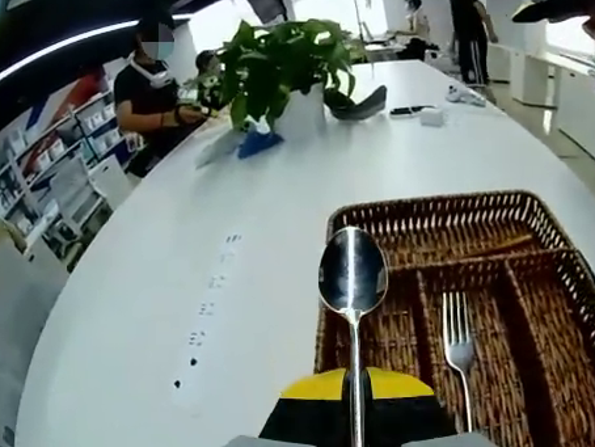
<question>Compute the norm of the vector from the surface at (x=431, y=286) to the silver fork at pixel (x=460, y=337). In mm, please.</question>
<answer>~55 mm</answer>
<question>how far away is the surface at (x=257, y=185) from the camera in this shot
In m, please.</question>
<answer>~0.534 m</answer>
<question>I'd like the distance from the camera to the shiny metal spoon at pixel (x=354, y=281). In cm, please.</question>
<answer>~15.6 cm</answer>
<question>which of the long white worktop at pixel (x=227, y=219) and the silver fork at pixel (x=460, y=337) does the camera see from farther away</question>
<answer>The long white worktop</answer>
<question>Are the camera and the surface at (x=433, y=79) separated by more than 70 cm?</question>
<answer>Yes</answer>
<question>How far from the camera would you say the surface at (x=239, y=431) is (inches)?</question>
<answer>~7.6 in</answer>
